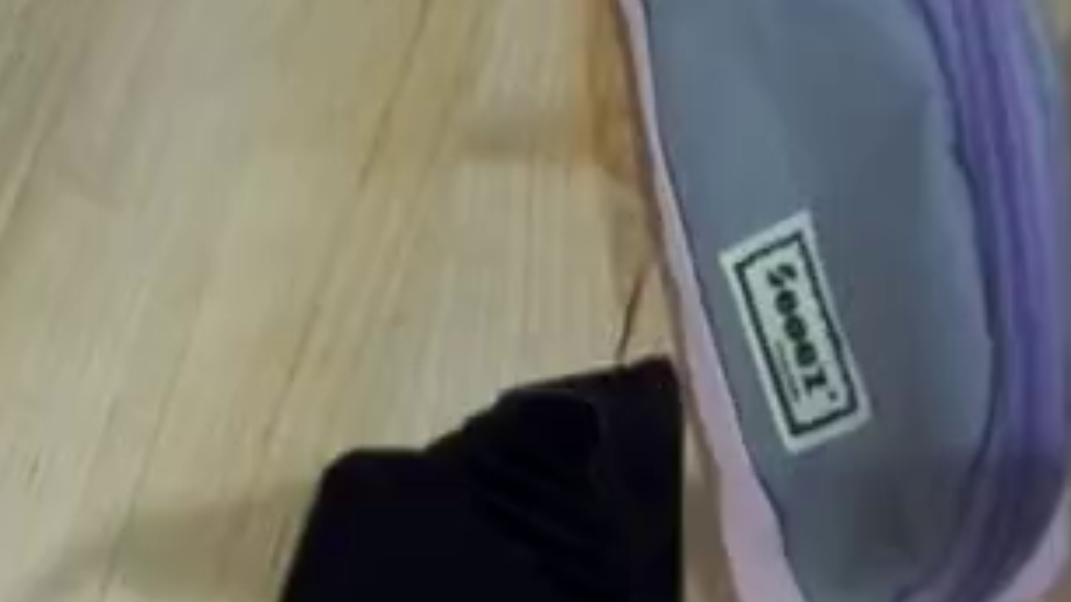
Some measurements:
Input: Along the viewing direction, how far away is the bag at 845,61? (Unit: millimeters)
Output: About 211 millimeters.
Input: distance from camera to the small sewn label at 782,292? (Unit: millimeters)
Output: 229 millimeters.
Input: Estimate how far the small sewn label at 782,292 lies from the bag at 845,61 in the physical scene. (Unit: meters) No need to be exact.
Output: Best guess: 0.04 meters.
